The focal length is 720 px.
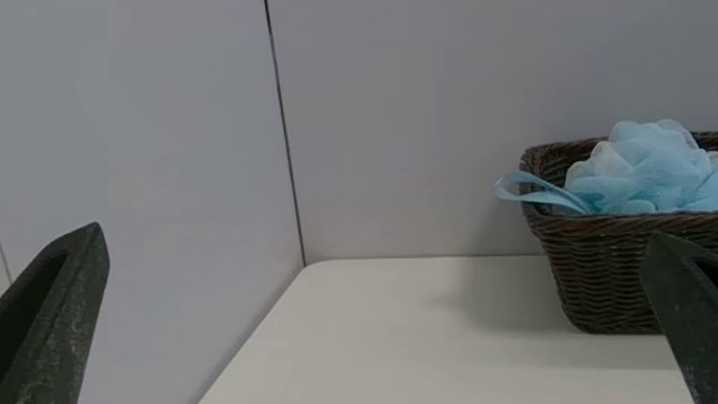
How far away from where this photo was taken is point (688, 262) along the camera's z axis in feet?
0.363

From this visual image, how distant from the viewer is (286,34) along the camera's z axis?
67.6 centimetres

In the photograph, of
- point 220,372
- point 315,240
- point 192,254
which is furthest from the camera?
point 315,240

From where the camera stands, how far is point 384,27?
25.87 inches

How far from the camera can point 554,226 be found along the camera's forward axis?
47.6cm

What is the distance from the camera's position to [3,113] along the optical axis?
32.9cm

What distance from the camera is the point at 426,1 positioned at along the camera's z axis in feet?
2.107

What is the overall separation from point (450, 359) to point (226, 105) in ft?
0.856

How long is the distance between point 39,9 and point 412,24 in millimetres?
360

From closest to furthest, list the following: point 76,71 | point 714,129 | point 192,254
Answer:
1. point 76,71
2. point 192,254
3. point 714,129

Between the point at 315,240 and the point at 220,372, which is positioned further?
the point at 315,240

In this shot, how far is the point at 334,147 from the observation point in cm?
70.0

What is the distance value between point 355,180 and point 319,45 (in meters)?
0.130

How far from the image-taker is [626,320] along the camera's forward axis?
0.512m

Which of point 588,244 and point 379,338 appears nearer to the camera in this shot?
point 588,244

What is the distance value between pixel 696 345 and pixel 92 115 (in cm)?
35.9

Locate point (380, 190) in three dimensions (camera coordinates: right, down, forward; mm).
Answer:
(20, -9, 702)

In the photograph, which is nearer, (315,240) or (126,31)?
(126,31)

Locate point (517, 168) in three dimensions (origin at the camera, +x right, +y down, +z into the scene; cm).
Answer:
(14.2, -2.9, 66.6)

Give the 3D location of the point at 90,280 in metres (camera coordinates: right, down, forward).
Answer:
(-0.041, 0.012, 0.108)

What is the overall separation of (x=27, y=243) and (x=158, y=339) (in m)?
0.140

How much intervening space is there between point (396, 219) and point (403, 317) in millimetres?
139

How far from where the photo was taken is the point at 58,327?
0.093m
